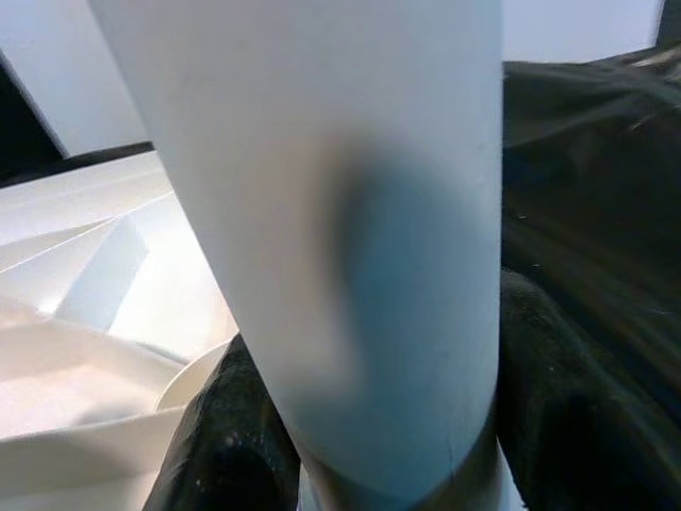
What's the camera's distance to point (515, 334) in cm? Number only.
6.4
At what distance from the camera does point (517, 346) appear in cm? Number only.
6.3
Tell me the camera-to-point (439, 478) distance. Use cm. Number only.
6.1
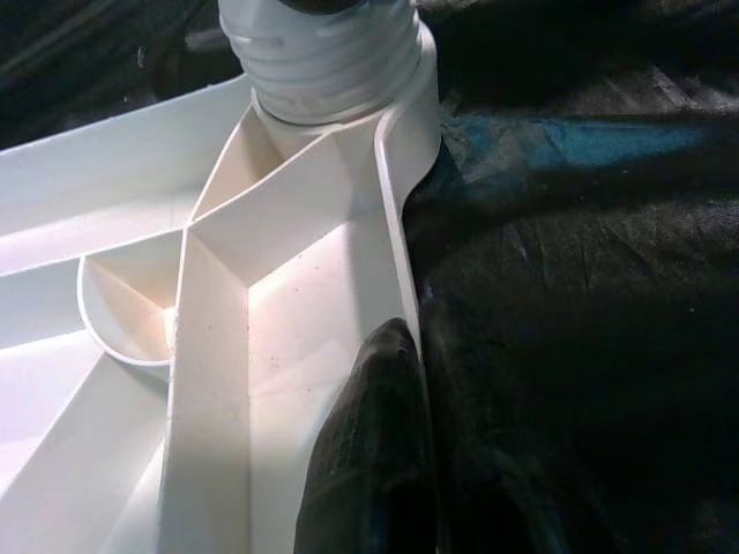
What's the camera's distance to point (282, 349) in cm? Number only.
14.1
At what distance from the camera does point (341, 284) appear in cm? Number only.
14.7
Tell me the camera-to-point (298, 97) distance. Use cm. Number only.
12.8
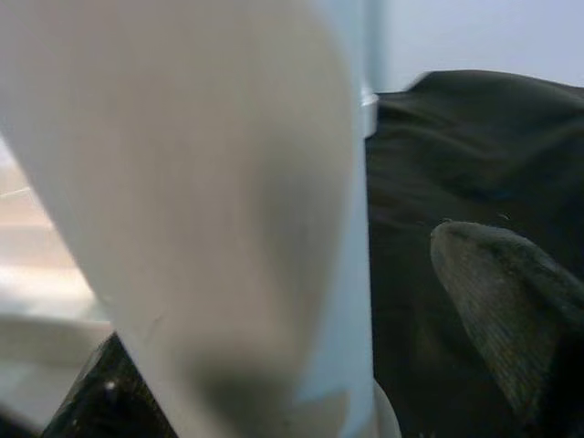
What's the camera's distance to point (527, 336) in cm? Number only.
6.6
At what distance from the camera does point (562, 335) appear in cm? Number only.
6.0
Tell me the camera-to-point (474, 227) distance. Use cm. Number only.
8.8
